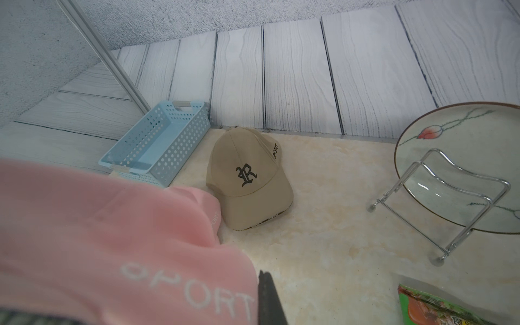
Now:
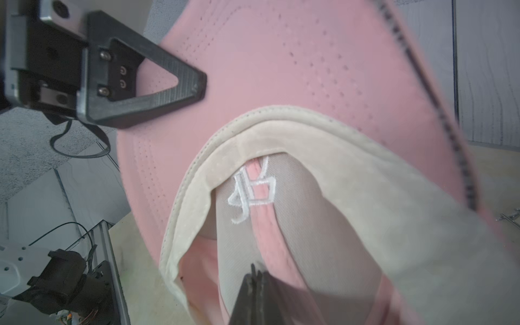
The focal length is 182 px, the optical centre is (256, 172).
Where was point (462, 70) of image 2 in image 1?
[335, 82]
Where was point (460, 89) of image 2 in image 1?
[336, 97]
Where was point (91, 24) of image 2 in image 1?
out of view
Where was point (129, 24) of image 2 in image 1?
out of view
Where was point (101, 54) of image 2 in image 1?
out of view
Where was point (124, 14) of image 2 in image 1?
out of view
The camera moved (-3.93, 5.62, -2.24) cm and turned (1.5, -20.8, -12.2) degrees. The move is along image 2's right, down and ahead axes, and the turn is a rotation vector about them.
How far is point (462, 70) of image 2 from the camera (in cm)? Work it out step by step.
Same point in image 1: (335, 82)
Lens distortion: small, but non-square pixels can throw off triangulation
Estimated depth ≈ 34.1 cm
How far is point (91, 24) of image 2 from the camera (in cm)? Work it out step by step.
Same point in image 1: out of view, so can't triangulate
Estimated depth ≈ 11.1 cm
